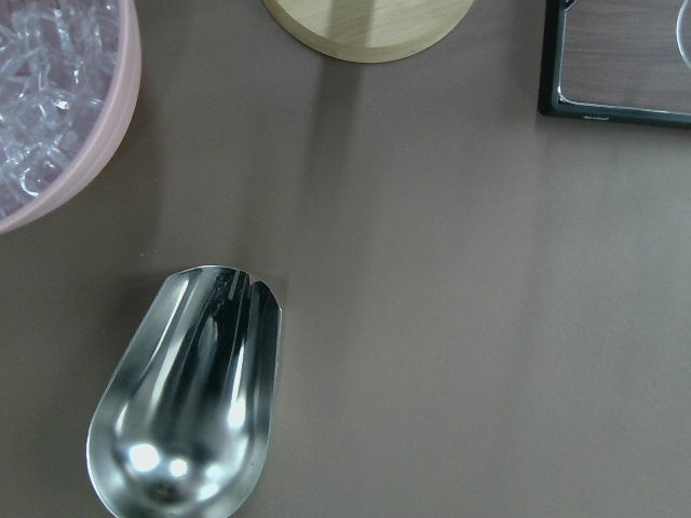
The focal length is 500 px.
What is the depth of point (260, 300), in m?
0.304
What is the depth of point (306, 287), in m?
0.314
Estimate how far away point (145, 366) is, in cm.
28.4
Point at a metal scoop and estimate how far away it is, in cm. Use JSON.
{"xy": [178, 439], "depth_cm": 28.8}
